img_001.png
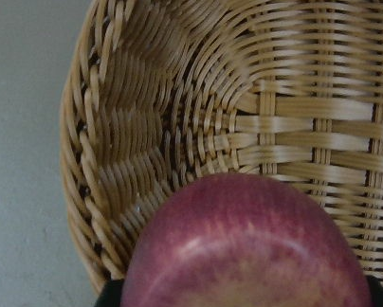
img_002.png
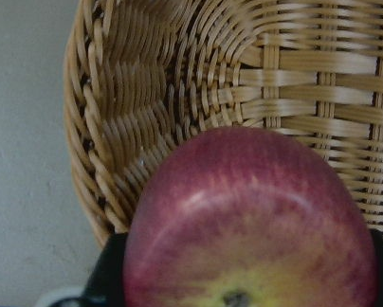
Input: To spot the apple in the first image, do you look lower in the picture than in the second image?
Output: yes
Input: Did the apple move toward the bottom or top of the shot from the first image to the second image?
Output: top
